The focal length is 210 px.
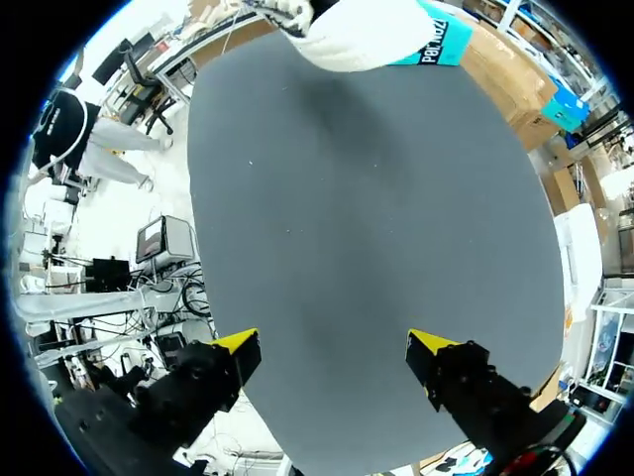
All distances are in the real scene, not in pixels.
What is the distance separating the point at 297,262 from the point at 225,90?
43.9 centimetres

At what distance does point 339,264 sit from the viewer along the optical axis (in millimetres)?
278

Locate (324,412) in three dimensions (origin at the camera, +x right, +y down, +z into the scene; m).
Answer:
(-0.009, 0.253, 0.262)

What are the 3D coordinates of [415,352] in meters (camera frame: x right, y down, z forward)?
(0.043, 0.050, 0.089)

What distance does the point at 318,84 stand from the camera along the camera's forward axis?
30.6 centimetres

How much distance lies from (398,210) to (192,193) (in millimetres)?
349

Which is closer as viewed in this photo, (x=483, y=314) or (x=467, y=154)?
(x=483, y=314)

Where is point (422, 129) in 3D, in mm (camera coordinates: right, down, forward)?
(157, -210, 284)

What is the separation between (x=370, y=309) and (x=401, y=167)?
21.2cm

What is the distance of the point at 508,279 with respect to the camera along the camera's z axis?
0.255 m

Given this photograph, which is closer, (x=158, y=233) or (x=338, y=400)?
(x=338, y=400)

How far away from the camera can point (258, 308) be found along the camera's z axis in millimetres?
281

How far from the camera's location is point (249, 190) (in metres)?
0.296

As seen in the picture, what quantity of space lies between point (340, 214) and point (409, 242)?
10.3cm

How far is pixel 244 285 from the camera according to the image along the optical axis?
28.6cm

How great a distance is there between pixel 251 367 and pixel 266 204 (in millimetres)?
251

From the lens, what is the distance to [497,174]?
0.269m

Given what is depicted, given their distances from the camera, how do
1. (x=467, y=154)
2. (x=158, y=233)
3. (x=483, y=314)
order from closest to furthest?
(x=483, y=314) → (x=467, y=154) → (x=158, y=233)

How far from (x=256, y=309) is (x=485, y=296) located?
35.5cm

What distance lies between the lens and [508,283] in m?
0.254

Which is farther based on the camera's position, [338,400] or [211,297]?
[211,297]

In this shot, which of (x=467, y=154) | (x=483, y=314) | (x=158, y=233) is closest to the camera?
(x=483, y=314)

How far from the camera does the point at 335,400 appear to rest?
0.861 ft
